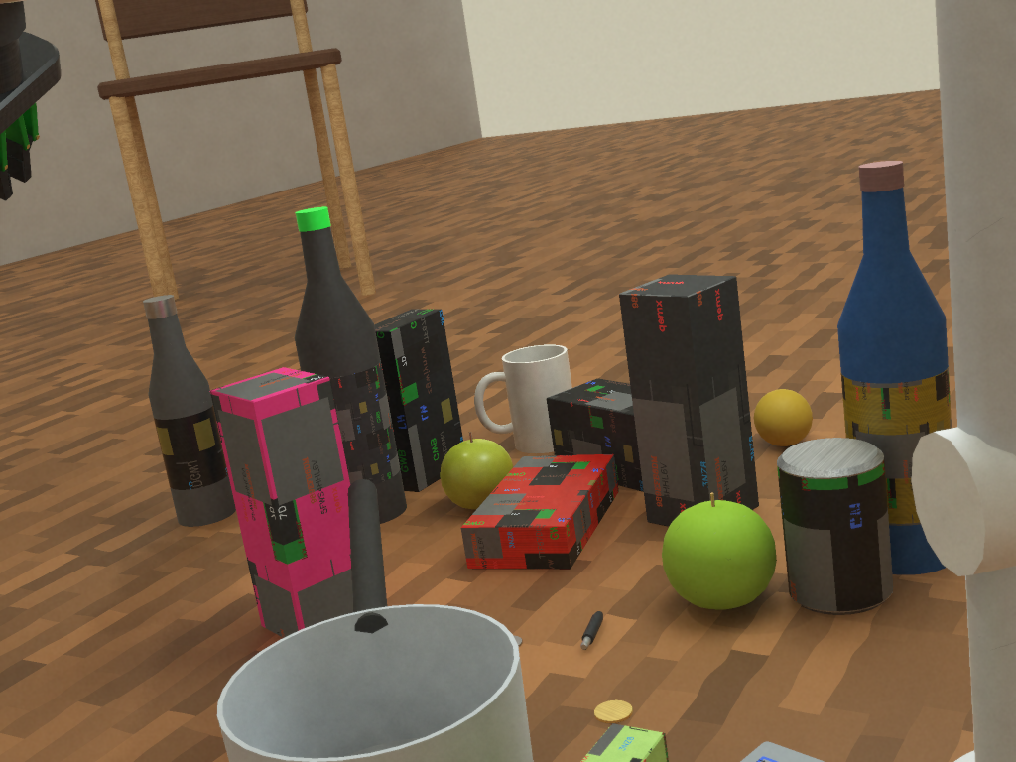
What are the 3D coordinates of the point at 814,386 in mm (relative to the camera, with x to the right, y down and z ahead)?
(347, 6, 1389)

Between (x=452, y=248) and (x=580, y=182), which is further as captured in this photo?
(x=580, y=182)

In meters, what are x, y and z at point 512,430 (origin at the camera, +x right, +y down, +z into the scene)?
(0.005, 0.053, 1.322)

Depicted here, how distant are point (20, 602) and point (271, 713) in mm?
484

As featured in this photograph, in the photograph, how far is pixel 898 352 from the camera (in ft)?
2.84

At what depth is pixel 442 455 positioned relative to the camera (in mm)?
1273

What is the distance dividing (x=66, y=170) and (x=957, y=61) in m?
3.84

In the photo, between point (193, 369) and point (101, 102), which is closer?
point (193, 369)

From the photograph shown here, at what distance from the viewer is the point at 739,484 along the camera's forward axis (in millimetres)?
1054

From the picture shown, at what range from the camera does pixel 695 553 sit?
87.0 cm

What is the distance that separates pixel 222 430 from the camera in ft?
3.08

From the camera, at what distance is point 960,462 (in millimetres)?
534

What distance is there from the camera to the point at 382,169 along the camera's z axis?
509.4 centimetres

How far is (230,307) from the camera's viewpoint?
2446 mm

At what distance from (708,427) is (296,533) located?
13.66 inches

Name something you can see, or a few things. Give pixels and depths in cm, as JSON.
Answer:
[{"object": "box", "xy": [419, 393], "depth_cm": 123.8}]

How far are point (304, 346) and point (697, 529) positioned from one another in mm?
436

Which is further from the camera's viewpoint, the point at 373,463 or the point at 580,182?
the point at 580,182
